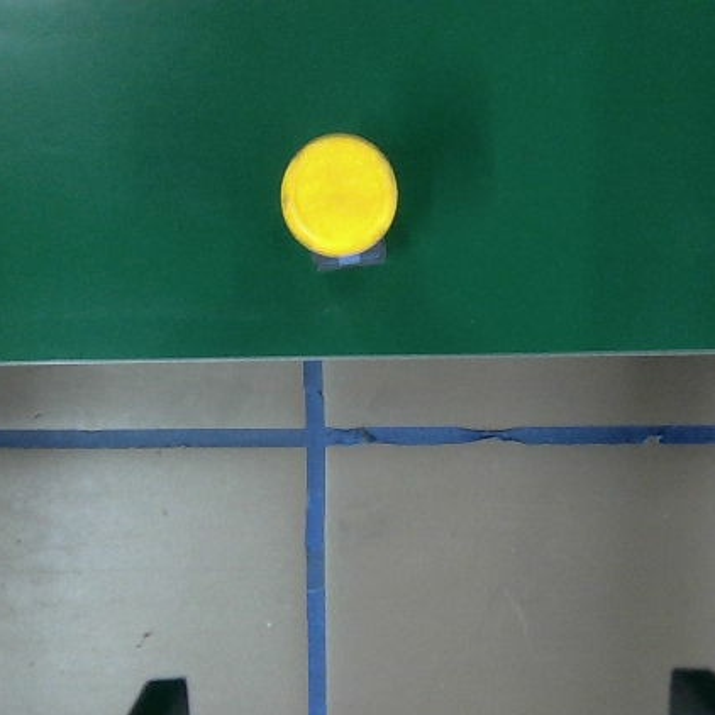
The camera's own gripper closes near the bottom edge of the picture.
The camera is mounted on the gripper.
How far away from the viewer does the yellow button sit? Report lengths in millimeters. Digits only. 296
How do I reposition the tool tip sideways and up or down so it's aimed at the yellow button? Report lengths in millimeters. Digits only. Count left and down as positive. (+23, -123)
